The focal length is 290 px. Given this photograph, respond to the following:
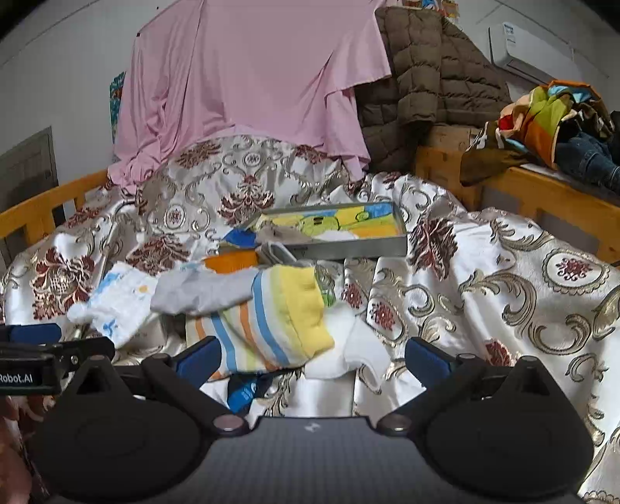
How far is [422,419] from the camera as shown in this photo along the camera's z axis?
57 millimetres

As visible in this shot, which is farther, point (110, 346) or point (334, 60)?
point (334, 60)

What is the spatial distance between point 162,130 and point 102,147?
44.0 cm

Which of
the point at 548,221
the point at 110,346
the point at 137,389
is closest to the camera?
the point at 137,389

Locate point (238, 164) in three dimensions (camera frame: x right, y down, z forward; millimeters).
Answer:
(-223, -314, 804)

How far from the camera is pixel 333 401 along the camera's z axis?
25.2 centimetres

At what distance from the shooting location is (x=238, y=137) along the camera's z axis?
0.88 meters

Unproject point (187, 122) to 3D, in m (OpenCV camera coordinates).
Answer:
(-0.560, -0.651, 1.070)

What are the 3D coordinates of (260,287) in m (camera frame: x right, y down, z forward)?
(-0.057, 0.020, 0.304)

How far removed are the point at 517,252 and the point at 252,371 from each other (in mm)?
346

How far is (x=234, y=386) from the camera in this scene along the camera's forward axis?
0.928 ft

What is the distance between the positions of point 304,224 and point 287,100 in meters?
0.74

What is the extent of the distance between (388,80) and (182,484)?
1.02 metres

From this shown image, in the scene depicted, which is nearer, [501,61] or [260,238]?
[260,238]

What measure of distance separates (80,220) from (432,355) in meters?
0.80

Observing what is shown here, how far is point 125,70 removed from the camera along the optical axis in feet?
3.07

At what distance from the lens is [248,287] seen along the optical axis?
12.14 inches

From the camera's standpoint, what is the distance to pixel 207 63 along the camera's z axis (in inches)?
38.00

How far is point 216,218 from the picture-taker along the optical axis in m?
0.73

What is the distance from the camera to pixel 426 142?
2.539ft

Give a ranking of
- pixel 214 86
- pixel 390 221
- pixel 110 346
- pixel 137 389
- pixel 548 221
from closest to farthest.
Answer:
pixel 137 389 < pixel 110 346 < pixel 548 221 < pixel 390 221 < pixel 214 86

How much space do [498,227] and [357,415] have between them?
311 mm

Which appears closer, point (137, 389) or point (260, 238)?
point (137, 389)
